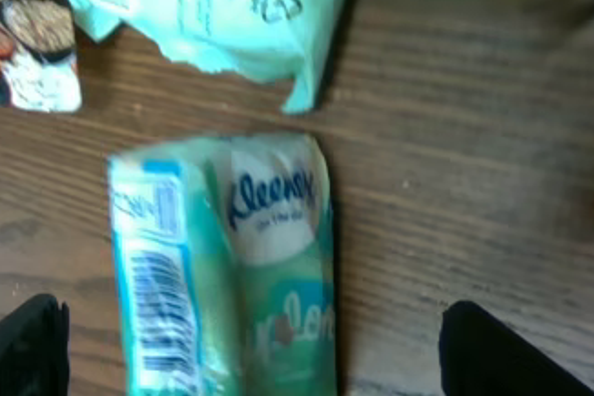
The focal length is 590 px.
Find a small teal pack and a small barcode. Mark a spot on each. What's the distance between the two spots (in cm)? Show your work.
Small teal pack: pixel (221, 199), depth: about 11.3 cm
Small barcode: pixel (163, 312), depth: about 11.4 cm
Offset in the image plane: about 2.5 cm
Depth offset = 11.4 - 11.3 = 0.1 cm
Total distance = sqrt(offset in the image plane^2 + depth offset^2) = sqrt(2.5^2 + 0.1^2) = 2.5 cm
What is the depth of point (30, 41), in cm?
16.4
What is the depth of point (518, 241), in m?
0.130
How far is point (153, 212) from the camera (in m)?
0.112
